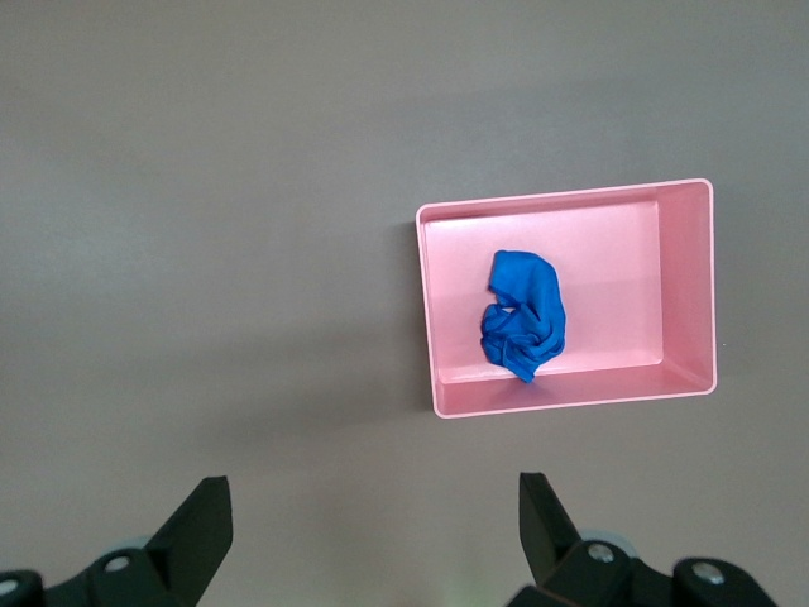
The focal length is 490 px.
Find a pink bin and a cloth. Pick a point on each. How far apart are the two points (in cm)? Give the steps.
Pink bin: at (630, 249), depth ~ 62.5 cm
Cloth: at (523, 325), depth ~ 62.3 cm
Offset across the image ~ 16.8 cm
Depth offset = 62.5 - 62.3 = 0.2 cm
Distance = sqrt(offset across the image**2 + depth offset**2) = sqrt(16.8**2 + 0.2**2) = 16.8 cm
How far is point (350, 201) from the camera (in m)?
0.62
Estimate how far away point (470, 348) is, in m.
0.65
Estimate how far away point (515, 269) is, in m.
0.62
